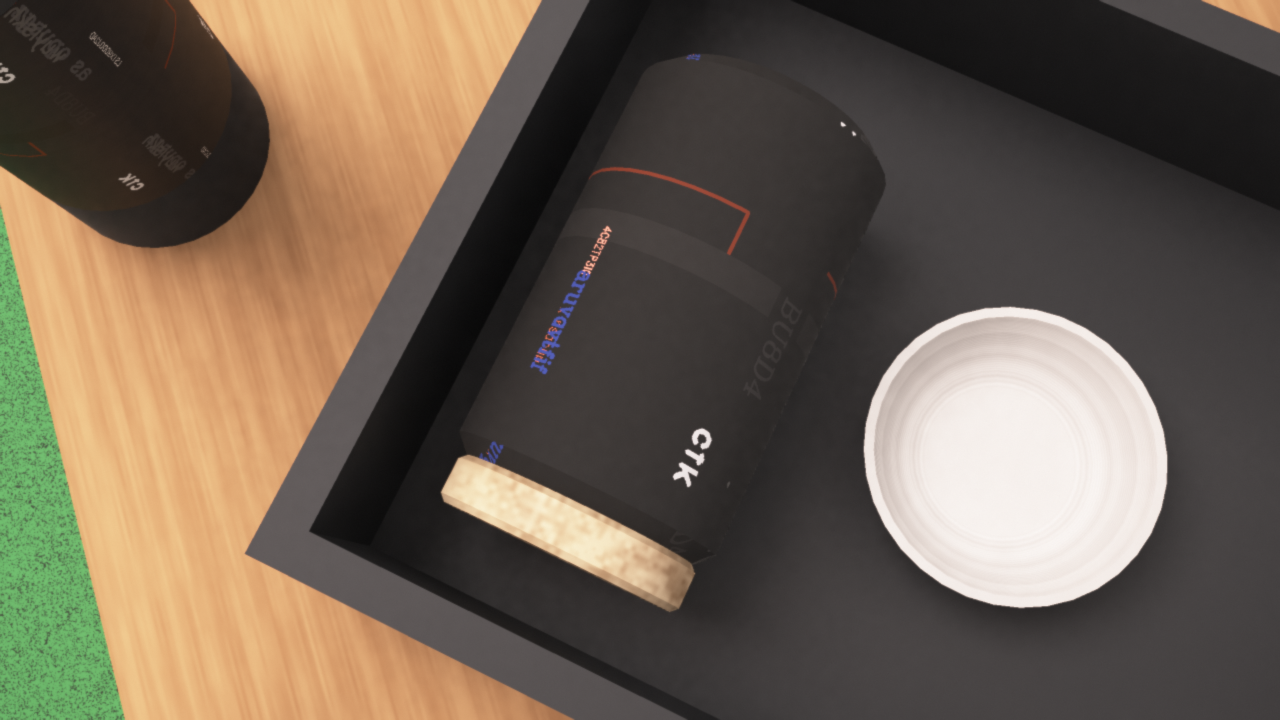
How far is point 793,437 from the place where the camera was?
0.404m

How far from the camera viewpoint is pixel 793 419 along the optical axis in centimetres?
40.6

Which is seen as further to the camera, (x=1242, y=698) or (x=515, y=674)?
(x=1242, y=698)

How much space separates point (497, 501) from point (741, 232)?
0.321 ft

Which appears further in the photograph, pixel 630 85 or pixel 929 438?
pixel 630 85

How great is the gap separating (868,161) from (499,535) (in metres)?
0.166

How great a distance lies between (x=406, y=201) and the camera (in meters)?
0.426

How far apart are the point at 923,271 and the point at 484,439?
0.169 metres

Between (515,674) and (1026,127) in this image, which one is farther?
(1026,127)

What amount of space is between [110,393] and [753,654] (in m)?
0.231

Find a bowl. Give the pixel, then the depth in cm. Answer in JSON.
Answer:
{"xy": [1015, 457], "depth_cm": 39.8}

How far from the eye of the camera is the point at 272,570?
15.76 inches

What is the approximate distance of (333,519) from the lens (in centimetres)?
34.5

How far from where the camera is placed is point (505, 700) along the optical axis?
1.283 feet

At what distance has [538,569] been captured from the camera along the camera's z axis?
39.7 cm

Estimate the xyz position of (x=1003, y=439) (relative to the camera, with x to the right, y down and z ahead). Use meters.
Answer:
(0.119, 0.026, 0.399)

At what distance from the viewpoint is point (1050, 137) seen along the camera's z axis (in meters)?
0.425

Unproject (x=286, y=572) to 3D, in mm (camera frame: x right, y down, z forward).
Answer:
(-94, 57, 326)
